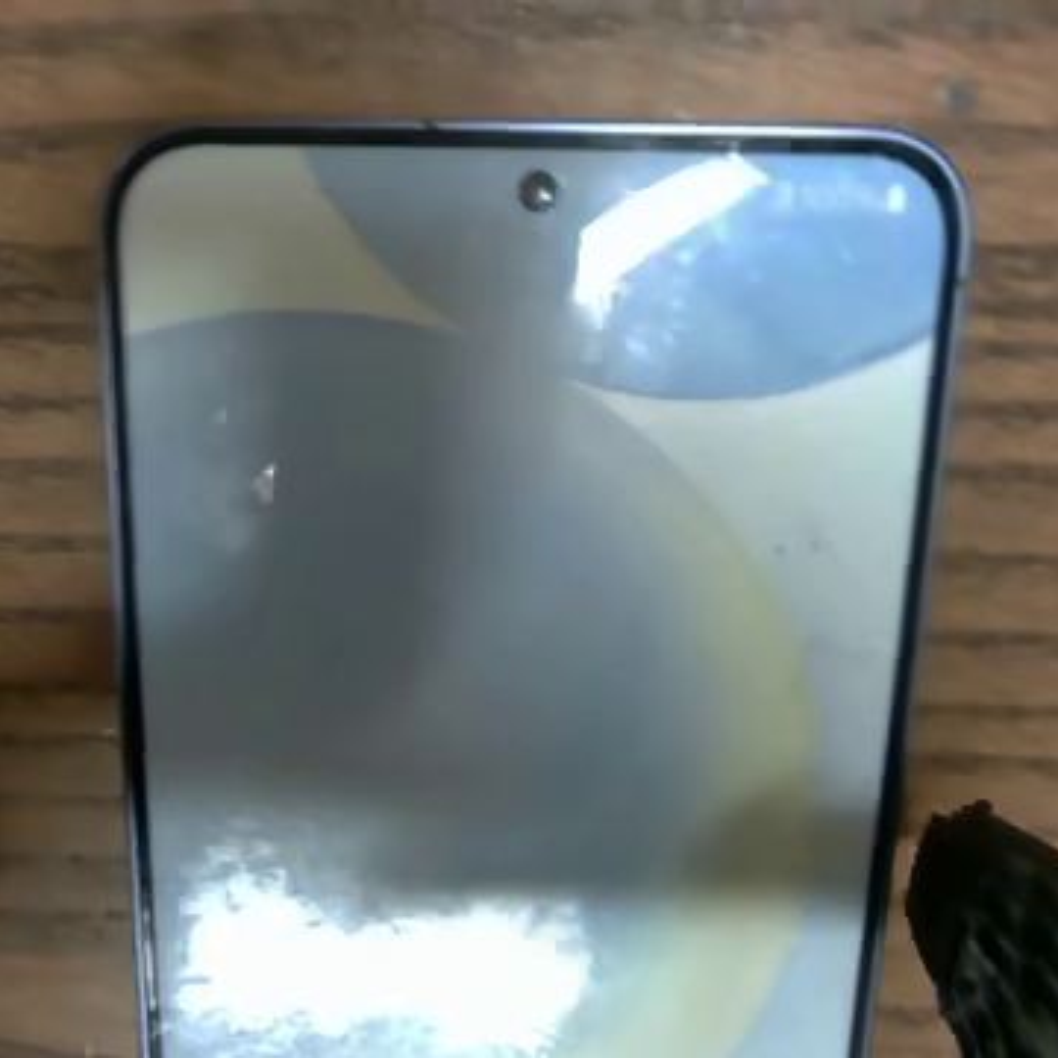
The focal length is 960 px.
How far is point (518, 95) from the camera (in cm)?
8.8
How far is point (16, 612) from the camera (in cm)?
9.6
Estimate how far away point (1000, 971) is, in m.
0.08
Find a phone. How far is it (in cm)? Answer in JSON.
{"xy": [536, 589], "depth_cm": 8.9}
